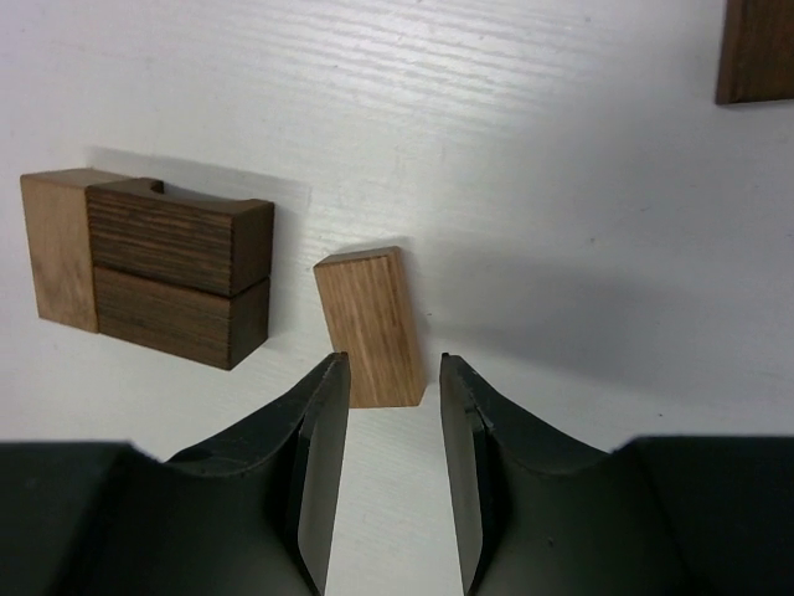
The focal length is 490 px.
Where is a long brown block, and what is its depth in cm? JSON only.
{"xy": [53, 195], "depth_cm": 17.8}
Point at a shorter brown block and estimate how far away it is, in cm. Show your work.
Pixel: (211, 329)
Edge pixels: (99, 313), (267, 326)
Apparent size = sqrt((267 - 99)^2 + (326 - 313)^2) = 169 px
True size ≈ 6.5 cm
Depth = focal length * true size / apparent size = 490 * 6.5 / 169 = 18.8 cm
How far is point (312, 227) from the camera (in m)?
0.188
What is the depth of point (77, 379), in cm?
24.9
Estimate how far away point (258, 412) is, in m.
0.097
